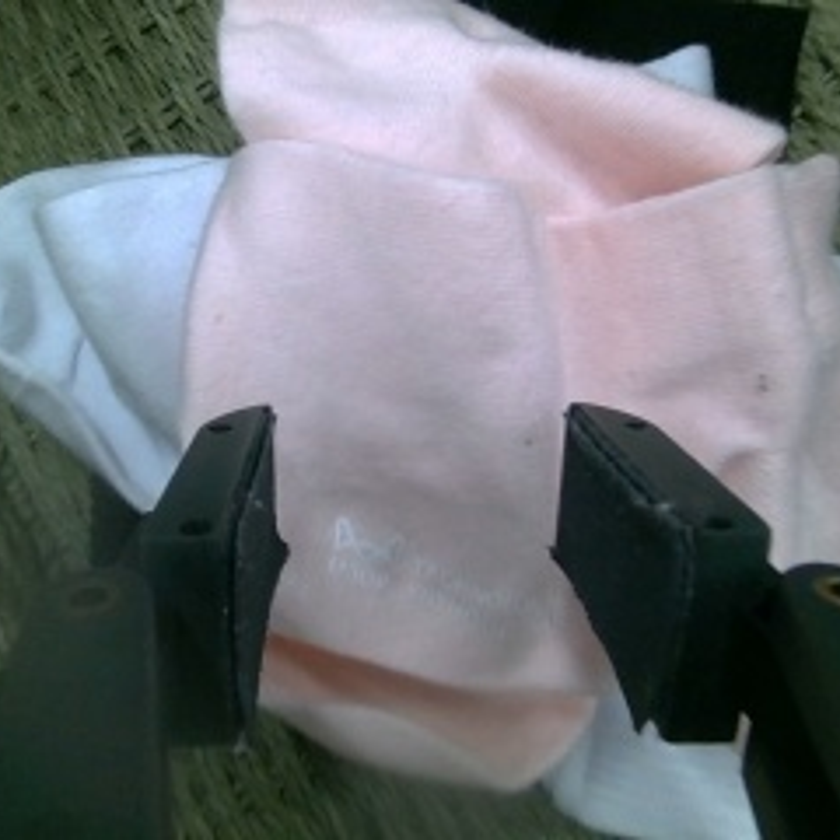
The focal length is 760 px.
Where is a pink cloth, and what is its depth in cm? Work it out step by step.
Position in the image: (516, 239)
Opposite edges: (523, 787), (557, 53)
Span in the image = √((557 - 523)² + (787 - 53)²) = 735 px
True span ≈ 11.8 cm
Depth = focal length · true span / span in the image = 760 · 11.8 / 735 = 12.2 cm
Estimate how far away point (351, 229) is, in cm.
11.4
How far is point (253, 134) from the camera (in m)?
0.120
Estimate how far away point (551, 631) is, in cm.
11.0
